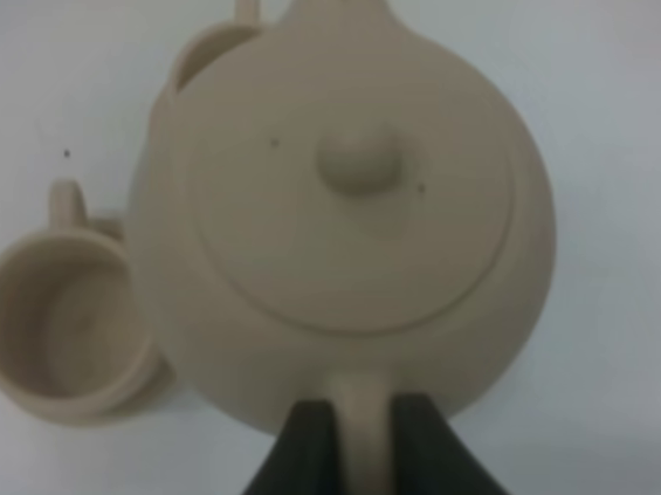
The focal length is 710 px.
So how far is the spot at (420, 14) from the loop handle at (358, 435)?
259 millimeters
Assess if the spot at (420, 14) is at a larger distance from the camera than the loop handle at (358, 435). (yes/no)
yes
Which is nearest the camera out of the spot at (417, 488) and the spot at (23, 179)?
the spot at (417, 488)
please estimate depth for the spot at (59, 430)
256 millimeters
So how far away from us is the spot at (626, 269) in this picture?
313 millimeters
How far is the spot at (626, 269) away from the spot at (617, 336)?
31 millimeters
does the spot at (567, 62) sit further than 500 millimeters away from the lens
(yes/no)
no
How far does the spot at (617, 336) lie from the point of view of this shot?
302 millimeters
